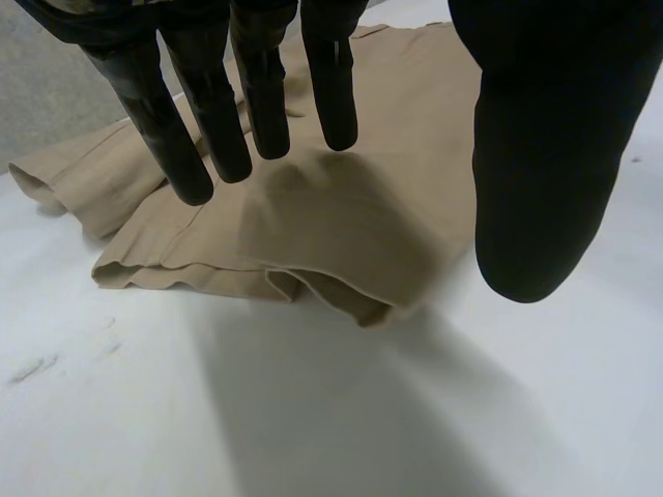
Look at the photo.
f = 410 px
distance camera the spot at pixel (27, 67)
The range from the camera to the spot at pixel (27, 67) is 0.601 meters.

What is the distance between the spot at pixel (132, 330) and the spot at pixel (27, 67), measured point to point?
The spot at pixel (132, 330) and the spot at pixel (27, 67) are 0.594 meters apart.

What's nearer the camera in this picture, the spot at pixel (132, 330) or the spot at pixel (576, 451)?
Of the spot at pixel (576, 451) and the spot at pixel (132, 330), the one nearer the lens is the spot at pixel (576, 451).

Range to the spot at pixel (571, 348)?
The spot at pixel (571, 348) appears at a camera distance of 0.146 meters.

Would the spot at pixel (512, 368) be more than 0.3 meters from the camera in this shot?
no

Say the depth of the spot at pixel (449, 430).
The camera sees the spot at pixel (449, 430) at a depth of 0.140 meters.

